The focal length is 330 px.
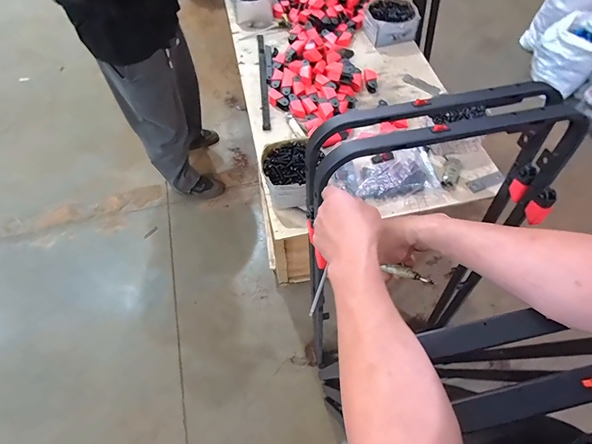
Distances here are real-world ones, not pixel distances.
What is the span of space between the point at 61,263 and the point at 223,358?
94.4cm

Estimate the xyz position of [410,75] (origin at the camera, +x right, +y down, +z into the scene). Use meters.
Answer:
(0.358, -0.455, 1.041)

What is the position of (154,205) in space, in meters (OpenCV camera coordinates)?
(-0.706, -0.083, 1.671)

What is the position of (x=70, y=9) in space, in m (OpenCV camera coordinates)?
(-0.721, -0.680, 1.068)

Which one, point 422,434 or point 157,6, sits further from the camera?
point 157,6

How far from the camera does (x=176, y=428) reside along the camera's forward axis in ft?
4.091

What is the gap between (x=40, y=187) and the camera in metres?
1.769

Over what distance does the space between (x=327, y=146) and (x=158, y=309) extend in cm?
111.4

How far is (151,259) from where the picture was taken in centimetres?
160.3

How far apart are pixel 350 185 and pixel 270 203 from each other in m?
0.203

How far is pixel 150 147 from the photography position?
145.1cm

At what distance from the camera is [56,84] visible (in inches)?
81.72

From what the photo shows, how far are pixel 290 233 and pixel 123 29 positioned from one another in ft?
3.034

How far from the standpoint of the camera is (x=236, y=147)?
1.835 metres

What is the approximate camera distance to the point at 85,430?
1.206 m

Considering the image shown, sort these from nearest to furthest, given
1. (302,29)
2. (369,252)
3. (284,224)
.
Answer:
1. (369,252)
2. (284,224)
3. (302,29)

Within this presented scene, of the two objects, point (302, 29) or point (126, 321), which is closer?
point (302, 29)

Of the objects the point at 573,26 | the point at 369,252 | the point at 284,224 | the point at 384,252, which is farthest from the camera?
the point at 573,26

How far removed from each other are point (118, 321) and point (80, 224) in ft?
1.871

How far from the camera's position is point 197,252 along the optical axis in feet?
5.091

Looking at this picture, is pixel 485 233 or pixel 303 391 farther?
pixel 303 391

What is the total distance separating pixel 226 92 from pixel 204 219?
934mm

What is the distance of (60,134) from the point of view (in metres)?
1.948
